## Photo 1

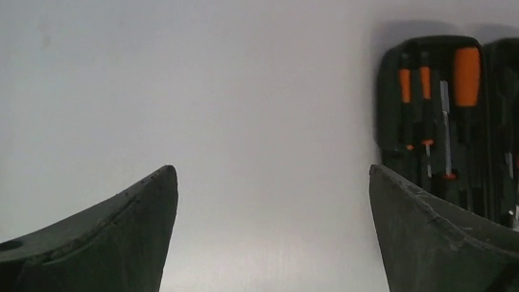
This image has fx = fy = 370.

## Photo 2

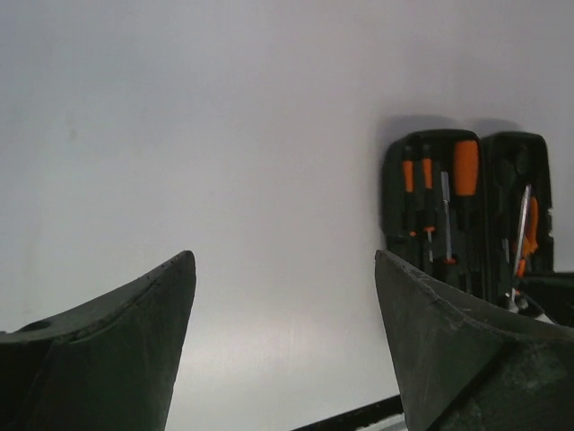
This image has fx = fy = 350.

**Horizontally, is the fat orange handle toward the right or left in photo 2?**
Right.

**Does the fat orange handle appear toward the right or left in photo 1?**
Right.

